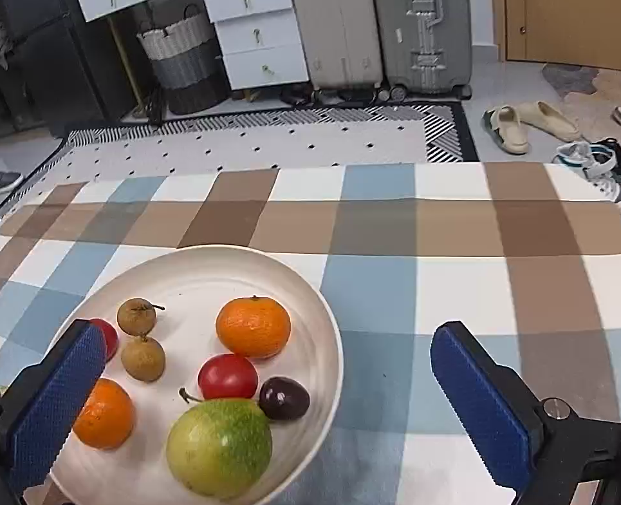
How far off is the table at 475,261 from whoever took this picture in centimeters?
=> 26.4 cm
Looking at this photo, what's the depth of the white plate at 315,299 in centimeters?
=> 23.4 cm
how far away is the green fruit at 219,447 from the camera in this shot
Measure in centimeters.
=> 15.1 cm
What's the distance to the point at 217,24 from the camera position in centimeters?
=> 135.9 cm
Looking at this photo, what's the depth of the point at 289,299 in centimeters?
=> 25.3 cm
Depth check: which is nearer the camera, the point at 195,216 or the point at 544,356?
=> the point at 544,356
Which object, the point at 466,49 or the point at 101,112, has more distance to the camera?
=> the point at 101,112
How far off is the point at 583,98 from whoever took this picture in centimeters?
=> 127.9 cm
